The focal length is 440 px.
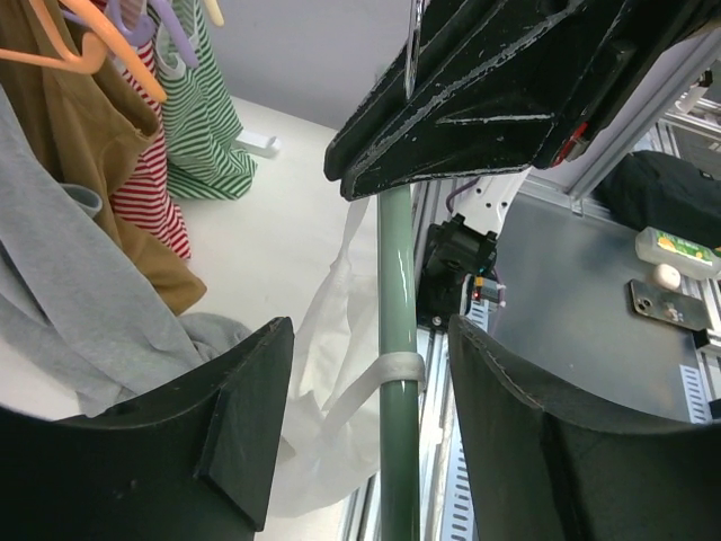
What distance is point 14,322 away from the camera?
465 millimetres

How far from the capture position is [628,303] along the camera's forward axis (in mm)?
770

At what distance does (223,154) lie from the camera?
617mm

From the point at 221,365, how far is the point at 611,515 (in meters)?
0.079

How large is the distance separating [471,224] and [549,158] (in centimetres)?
40.4

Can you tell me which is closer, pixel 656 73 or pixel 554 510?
pixel 554 510

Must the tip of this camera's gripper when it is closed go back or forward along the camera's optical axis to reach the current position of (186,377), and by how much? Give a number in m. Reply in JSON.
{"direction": "back", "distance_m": 0.055}

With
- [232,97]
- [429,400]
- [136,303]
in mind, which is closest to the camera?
[136,303]

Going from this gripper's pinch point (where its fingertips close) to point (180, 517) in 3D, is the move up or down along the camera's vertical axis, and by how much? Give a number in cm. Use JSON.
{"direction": "down", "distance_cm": 2.0}

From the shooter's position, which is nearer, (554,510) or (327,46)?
(554,510)

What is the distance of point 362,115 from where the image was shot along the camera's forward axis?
0.141 m

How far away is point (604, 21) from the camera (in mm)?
131

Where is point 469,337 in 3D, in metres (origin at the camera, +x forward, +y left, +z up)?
(0.124, -0.029, -0.019)

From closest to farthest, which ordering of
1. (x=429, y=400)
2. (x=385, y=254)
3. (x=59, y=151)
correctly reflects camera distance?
(x=385, y=254) → (x=59, y=151) → (x=429, y=400)

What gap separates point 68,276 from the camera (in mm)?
412

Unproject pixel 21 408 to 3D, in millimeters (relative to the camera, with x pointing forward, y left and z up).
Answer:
(483, 383, -153)

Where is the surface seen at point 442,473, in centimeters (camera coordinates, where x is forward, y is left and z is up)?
(54.9, -9.5, -25.4)

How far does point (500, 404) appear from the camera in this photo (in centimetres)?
8.9

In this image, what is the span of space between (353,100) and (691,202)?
650 mm

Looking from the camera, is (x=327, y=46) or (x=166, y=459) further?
(x=327, y=46)

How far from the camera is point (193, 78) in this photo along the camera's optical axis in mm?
442

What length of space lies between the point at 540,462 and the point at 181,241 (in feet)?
1.989

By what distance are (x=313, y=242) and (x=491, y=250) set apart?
0.275 m

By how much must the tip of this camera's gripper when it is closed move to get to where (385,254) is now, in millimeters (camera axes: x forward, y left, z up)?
(3, -6, 25)

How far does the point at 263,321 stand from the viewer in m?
0.605

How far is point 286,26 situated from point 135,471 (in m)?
0.818

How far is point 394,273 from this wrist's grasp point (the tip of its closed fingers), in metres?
0.020
